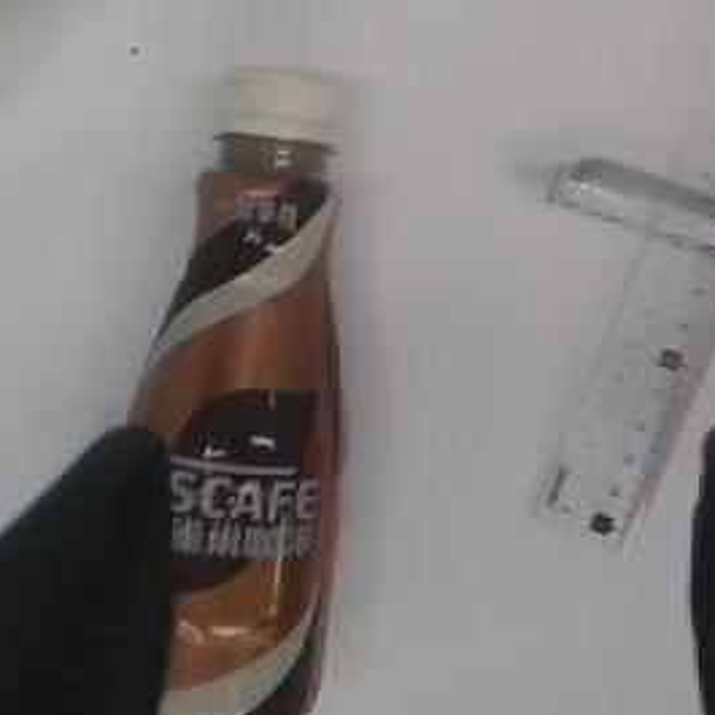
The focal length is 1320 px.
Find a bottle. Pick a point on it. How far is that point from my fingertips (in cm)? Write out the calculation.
Where the fingertips would meet: at (435, 522), depth ≈ 12.0 cm
Bottle: at (241, 379), depth ≈ 32.1 cm
Ahead = object depth - fingertip depth = 32.1 - 12.0 = 20.1 cm
Right of the fingertips ≈ -4.3 cm
Down from the fingertips ≈ 1.8 cm
Distance = sqrt(ahead^2 + right^2 + down^2) = sqrt(20.1^2 + (-4.3)^2 + 1.8^2) = 20.6 cm
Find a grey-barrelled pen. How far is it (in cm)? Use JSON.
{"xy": [597, 187], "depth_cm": 36.0}
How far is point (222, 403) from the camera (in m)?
0.320
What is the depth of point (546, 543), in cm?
36.8
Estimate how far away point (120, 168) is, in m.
0.376
